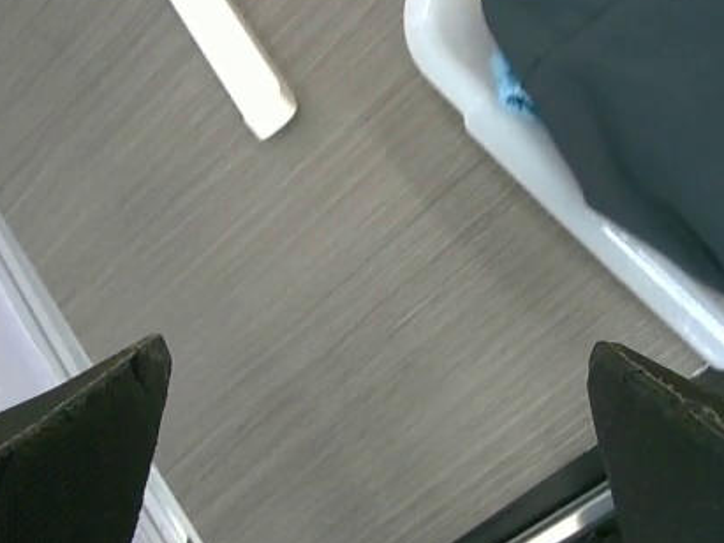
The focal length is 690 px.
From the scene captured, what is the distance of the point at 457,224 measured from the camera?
396 mm

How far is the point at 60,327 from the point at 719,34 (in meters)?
0.45

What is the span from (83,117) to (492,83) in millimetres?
326

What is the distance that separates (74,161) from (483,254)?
0.979 ft

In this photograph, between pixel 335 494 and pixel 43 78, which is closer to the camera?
pixel 335 494

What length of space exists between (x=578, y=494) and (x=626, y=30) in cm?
25.0

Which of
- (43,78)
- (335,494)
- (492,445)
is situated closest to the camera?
(492,445)

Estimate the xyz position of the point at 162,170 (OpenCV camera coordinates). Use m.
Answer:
(-0.133, -0.068, 0.469)

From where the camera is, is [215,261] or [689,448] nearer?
[689,448]

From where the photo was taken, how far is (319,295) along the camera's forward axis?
0.43 m

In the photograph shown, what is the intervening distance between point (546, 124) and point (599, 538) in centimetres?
21.6

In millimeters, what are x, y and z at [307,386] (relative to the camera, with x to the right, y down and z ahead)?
(-34, 72, 434)

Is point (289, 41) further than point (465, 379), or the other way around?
point (289, 41)

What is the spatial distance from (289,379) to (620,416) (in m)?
0.33

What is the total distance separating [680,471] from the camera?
3.94 inches

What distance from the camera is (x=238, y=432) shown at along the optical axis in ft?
1.49

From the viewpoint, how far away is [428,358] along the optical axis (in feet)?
1.33

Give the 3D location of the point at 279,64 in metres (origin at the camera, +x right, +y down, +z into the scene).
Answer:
(-0.052, -0.130, 0.435)

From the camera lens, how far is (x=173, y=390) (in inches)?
18.53

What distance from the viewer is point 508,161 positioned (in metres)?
0.28

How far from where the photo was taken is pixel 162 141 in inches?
18.43

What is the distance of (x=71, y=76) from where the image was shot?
0.49 m

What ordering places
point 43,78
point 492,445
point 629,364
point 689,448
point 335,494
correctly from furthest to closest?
point 43,78
point 335,494
point 492,445
point 629,364
point 689,448
